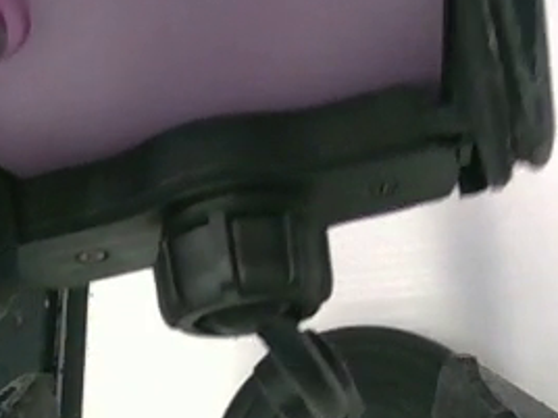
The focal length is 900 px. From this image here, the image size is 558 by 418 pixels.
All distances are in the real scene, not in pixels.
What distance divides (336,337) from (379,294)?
2.5 cm

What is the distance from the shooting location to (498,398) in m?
0.13

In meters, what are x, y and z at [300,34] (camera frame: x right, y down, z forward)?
(0.003, -0.023, 0.124)

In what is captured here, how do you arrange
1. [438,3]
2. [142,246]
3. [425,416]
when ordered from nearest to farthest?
1. [438,3]
2. [142,246]
3. [425,416]

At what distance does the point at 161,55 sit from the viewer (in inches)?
4.85

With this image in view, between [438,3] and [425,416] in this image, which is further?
[425,416]

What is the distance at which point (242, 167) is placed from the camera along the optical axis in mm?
142

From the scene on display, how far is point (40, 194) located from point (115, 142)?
1.8 centimetres

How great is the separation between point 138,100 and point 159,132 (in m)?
0.01

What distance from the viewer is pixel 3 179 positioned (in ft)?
0.49

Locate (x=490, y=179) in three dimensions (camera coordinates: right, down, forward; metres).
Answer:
(0.031, -0.004, 0.135)

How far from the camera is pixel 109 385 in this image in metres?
0.35

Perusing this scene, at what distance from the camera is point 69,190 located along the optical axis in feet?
0.50

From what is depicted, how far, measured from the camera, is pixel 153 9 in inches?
4.42

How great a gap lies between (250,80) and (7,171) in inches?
1.84

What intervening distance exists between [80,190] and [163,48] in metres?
0.04

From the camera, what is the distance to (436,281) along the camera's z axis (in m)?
0.35

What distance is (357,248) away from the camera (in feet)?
1.18

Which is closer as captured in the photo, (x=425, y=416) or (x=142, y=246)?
(x=142, y=246)

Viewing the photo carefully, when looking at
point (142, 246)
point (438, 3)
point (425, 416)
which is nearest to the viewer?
point (438, 3)

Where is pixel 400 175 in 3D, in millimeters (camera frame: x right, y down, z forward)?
(20, -5, 148)
